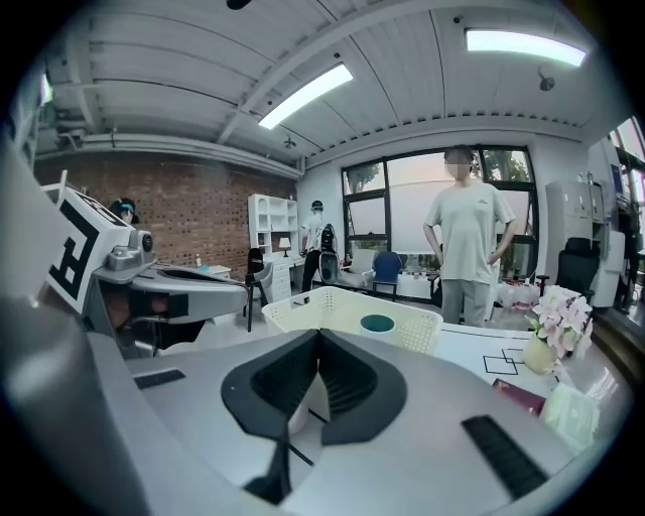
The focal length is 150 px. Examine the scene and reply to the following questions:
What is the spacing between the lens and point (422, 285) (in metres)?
2.119

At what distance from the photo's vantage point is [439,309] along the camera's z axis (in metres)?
1.862

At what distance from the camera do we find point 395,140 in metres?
2.021

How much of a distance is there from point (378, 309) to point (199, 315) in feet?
1.294

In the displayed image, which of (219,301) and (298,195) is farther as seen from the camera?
(298,195)

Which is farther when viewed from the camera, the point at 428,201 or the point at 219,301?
the point at 428,201

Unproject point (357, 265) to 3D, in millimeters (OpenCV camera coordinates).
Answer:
(607, 176, 2636)

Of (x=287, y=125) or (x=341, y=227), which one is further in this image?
(x=341, y=227)

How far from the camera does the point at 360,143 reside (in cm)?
233.0

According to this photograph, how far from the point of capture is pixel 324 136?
229.8 cm

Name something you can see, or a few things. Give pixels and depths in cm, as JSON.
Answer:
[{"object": "teal cup", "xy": [377, 326], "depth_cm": 33.9}, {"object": "basket", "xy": [332, 310], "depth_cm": 50.0}]

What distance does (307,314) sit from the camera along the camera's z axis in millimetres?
462

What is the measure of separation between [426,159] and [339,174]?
66.67 inches

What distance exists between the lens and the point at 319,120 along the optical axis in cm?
186.1

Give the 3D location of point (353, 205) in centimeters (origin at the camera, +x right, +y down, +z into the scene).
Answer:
(63.3, -104.9, 304.6)

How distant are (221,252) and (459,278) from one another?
9.924ft

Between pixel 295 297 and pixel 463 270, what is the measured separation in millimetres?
1152

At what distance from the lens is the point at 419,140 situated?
6.037 ft
